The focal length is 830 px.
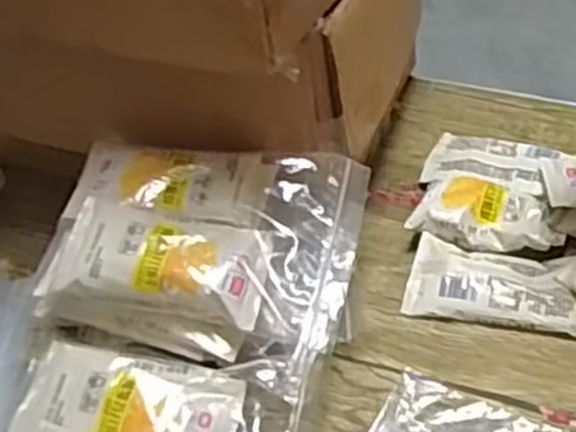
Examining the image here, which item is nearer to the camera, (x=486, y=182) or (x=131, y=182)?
(x=131, y=182)

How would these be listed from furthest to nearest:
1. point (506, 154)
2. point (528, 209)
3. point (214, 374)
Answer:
point (506, 154), point (528, 209), point (214, 374)

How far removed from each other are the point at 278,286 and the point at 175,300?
0.066m

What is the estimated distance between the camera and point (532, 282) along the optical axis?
0.578 m

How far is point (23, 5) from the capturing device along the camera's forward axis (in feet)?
1.848

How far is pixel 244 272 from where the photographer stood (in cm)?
55.0

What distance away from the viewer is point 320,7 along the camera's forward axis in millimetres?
541

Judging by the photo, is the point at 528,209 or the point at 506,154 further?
the point at 506,154

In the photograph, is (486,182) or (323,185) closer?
(323,185)

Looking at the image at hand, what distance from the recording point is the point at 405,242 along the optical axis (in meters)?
0.658

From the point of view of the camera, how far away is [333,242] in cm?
56.1

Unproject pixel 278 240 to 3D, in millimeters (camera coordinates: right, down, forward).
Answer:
(-5, 15, 559)

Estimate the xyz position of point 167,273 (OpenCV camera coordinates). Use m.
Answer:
(-0.075, 0.035, 0.546)

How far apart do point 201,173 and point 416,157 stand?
223mm

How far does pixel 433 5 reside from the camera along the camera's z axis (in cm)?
236.0

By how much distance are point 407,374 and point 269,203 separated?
0.151m

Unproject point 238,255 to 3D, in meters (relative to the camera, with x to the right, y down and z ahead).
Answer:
(-0.031, 0.025, 0.554)

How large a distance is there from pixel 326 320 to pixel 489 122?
0.302 meters

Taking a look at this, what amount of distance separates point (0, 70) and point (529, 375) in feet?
1.424

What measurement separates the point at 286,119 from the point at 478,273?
0.176 meters

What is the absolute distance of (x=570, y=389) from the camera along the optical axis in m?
0.541

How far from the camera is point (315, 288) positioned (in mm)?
541

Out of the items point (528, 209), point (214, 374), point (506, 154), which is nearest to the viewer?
point (214, 374)
